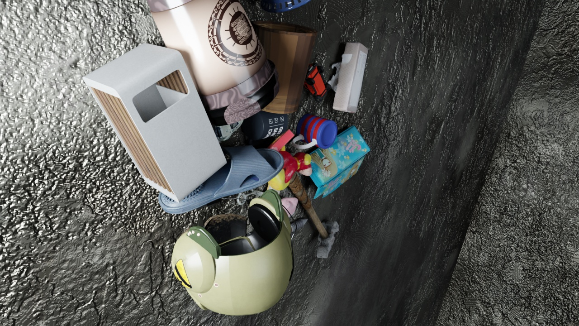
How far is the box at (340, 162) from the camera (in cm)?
118.2
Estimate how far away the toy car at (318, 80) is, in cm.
102.4
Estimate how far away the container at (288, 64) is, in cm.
87.2
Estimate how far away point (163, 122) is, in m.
0.647
